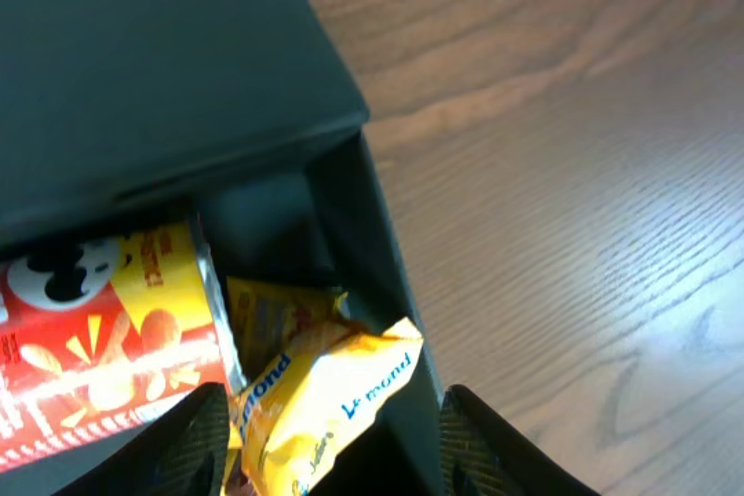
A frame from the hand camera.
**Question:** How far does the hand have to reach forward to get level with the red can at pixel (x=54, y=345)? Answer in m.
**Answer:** 0.030 m

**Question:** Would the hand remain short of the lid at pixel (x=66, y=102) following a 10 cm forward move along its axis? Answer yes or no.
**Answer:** No

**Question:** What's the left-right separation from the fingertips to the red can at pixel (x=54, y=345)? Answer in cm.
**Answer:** 7.8 cm to the left

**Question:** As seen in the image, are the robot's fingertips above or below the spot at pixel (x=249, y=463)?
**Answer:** Above

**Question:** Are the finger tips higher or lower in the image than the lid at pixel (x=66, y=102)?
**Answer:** Lower

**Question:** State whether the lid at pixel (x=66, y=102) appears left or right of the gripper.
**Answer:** Left

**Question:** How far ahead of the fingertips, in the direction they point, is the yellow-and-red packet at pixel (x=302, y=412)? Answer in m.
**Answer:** 0.030 m

